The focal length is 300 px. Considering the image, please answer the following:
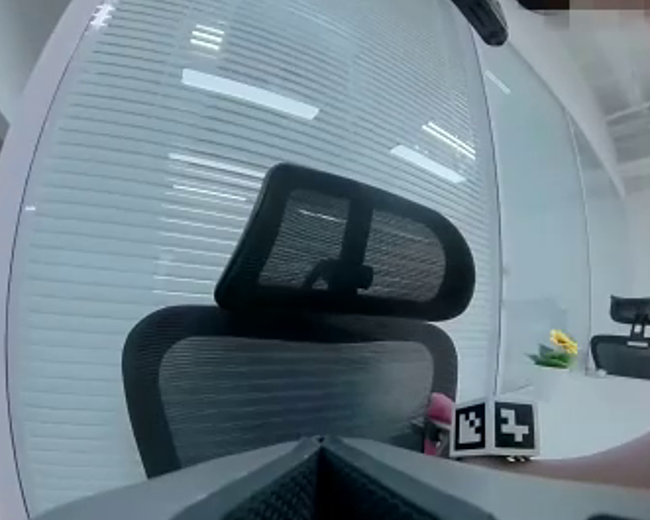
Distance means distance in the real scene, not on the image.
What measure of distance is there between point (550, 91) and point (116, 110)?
6.982 ft

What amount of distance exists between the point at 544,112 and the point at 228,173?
5.435ft

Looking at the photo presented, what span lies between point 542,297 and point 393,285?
0.928 meters

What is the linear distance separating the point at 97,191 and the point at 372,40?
72.9 centimetres

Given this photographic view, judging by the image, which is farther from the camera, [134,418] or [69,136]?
[69,136]

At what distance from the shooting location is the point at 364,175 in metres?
0.598

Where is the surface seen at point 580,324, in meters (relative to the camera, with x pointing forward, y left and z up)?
(1.229, -1.309, -0.306)

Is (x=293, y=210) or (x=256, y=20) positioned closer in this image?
(x=293, y=210)

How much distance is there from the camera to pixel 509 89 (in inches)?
41.83

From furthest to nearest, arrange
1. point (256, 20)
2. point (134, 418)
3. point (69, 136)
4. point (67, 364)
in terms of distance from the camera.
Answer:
point (256, 20)
point (69, 136)
point (67, 364)
point (134, 418)

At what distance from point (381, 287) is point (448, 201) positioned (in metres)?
0.455

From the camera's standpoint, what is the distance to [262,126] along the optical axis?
1.633ft

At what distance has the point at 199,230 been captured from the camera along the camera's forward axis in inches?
16.54

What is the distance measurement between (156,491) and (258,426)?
1.003ft

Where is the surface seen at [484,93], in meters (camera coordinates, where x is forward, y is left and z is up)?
(0.916, -0.558, 0.595)

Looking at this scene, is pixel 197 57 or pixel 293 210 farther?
pixel 197 57

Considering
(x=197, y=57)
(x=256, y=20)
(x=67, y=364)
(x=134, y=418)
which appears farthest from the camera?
(x=256, y=20)

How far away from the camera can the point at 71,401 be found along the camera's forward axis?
29.1 cm

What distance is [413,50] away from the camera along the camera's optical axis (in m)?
0.767

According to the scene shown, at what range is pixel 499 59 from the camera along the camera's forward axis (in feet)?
3.537

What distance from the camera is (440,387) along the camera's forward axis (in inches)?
19.36

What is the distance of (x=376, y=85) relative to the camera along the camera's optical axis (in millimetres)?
660

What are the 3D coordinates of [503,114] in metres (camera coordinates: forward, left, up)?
(0.975, -0.667, 0.554)
